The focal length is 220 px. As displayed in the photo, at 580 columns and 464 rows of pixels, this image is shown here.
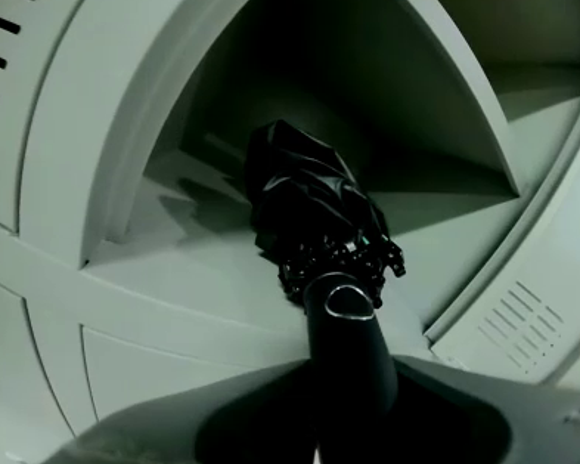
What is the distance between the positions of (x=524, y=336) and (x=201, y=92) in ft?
1.32

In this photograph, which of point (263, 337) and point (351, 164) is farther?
point (351, 164)

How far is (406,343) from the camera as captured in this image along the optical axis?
0.536ft

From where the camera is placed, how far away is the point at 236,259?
0.494 ft

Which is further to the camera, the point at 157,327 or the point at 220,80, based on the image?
the point at 220,80

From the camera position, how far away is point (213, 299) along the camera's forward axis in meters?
0.11

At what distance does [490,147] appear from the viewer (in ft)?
0.49

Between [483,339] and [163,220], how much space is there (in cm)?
27.1

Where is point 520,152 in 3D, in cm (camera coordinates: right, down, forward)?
(27.1, -10.2, 17.3)

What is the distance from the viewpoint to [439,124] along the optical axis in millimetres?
194

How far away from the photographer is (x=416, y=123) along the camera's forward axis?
0.23 metres

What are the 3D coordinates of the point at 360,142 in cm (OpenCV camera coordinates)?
(14.9, -19.9, 45.4)

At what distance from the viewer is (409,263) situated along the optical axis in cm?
26.6

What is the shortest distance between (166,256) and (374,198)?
0.37 metres

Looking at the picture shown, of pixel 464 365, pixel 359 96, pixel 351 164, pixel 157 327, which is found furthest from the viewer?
pixel 351 164

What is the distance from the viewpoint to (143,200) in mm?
141

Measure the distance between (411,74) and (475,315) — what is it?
0.23 meters

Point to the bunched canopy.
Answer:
(306, 207)
